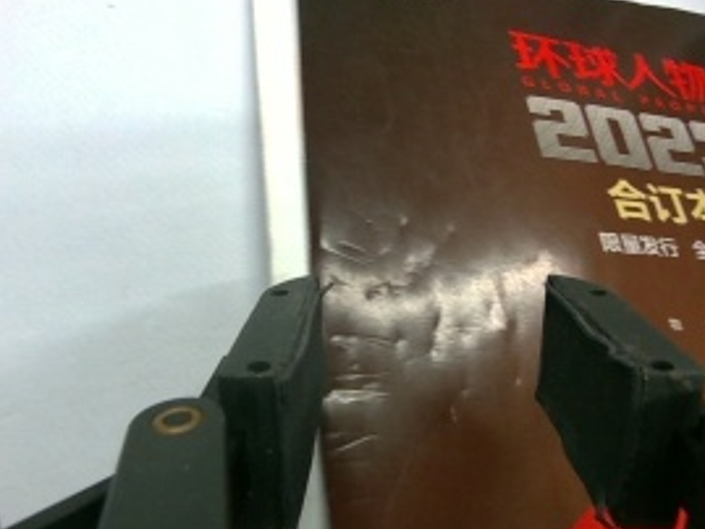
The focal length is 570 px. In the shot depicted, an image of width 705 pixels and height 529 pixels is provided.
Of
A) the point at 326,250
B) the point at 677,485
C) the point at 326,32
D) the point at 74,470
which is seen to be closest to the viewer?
the point at 677,485

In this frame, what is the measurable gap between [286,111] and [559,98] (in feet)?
0.269

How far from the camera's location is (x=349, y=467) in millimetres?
104

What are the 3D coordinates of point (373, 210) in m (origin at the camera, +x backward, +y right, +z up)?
(-0.131, 0.005, 0.012)

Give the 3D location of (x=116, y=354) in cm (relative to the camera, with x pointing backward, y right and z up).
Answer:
(-11.1, -4.5, -1.7)

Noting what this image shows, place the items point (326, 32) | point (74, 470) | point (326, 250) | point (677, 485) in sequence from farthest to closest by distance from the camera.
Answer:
point (326, 32), point (326, 250), point (74, 470), point (677, 485)

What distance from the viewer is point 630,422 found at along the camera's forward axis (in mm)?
69

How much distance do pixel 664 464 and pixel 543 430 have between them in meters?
0.048

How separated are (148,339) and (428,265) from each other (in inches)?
2.39

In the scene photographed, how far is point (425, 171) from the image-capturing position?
0.463ft

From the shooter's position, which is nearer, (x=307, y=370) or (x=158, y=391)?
(x=307, y=370)

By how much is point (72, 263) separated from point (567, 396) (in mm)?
97

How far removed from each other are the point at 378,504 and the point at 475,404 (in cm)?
2.9

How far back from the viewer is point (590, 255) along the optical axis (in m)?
0.141

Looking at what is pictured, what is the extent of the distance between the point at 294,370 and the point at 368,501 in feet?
0.141

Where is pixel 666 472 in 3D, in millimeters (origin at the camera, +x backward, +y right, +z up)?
(-70, 40, -27)

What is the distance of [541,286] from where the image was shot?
5.24 inches

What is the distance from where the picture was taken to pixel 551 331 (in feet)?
0.300

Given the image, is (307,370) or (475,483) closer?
(307,370)

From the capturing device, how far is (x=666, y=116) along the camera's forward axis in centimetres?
17.5

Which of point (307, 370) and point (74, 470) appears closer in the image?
point (307, 370)

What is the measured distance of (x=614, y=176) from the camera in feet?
0.514

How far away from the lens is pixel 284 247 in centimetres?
12.3
